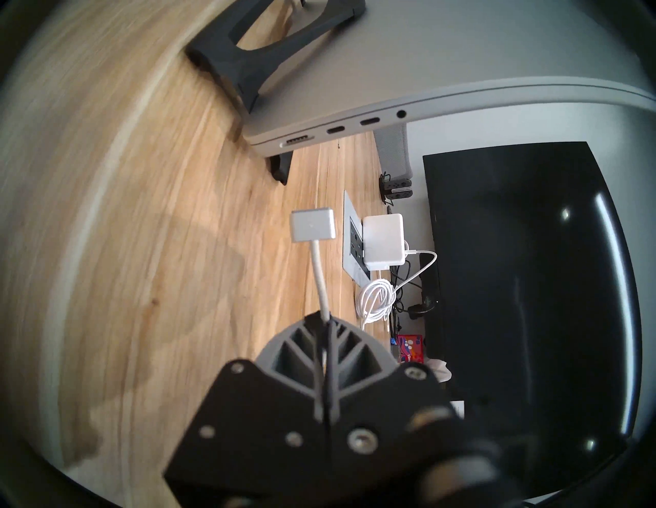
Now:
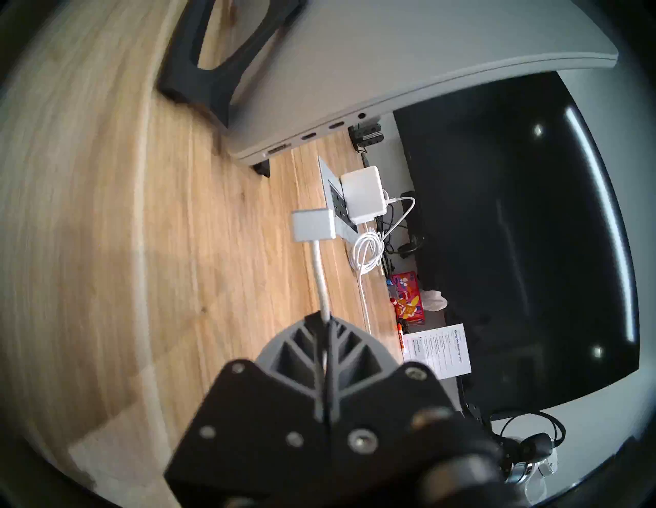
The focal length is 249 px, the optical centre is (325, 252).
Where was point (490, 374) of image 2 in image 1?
hidden
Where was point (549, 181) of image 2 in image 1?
[573, 264]
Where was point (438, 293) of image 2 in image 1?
[443, 363]
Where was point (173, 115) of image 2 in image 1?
[193, 83]
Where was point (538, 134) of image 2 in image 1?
[565, 218]
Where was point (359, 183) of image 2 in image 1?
[381, 228]
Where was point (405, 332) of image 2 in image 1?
hidden
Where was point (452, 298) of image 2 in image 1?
[456, 373]
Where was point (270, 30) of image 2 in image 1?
[320, 30]
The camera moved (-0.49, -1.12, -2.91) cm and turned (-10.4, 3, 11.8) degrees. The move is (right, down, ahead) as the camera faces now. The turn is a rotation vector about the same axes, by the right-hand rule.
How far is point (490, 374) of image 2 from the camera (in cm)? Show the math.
In image 1: hidden, so can't triangulate
Depth by eye ≈ 100.4 cm
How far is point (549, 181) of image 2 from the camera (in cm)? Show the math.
In image 1: (573, 264)
Lens distortion: too large to triangulate
Depth by eye ≈ 93.2 cm
